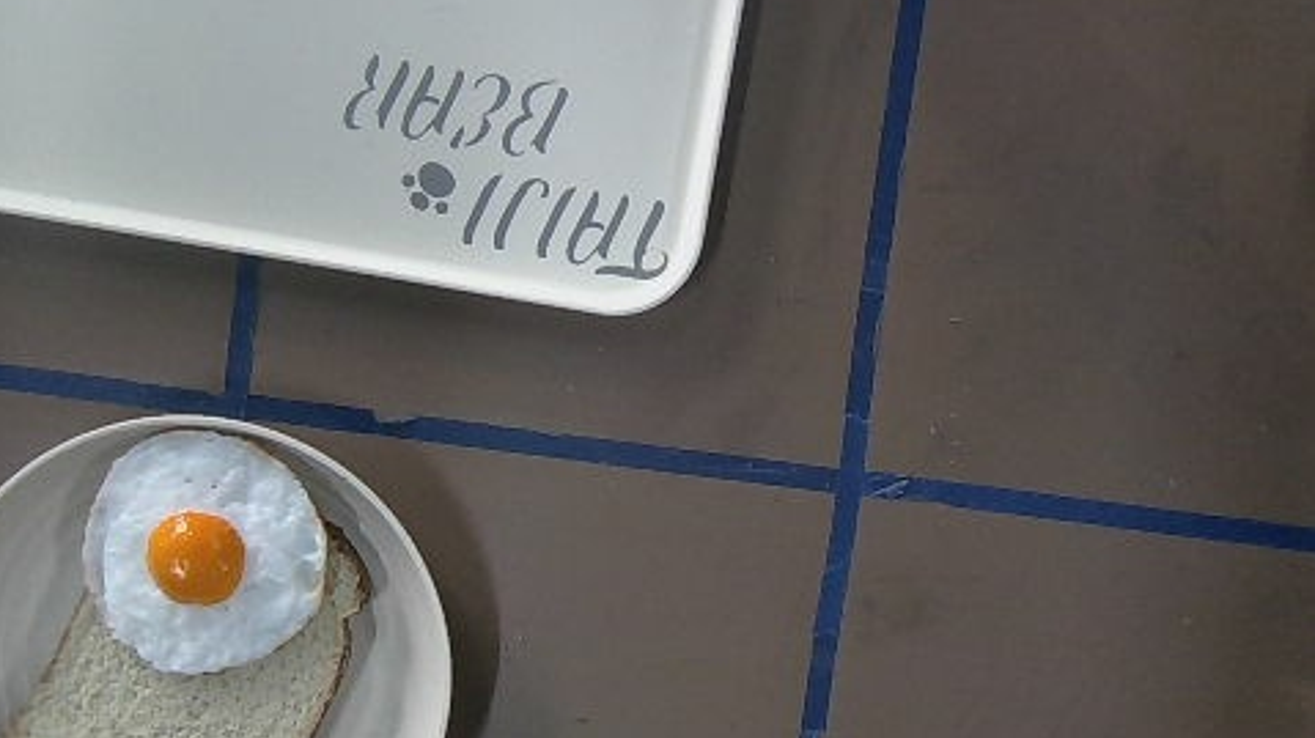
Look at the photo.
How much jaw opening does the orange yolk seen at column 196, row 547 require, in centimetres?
3.4 centimetres or so.
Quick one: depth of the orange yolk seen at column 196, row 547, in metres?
About 0.466 metres.
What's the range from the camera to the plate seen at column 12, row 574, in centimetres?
Somewhere near 49.0 centimetres.
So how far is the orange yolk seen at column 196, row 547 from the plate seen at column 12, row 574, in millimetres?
Looks like 85 millimetres.
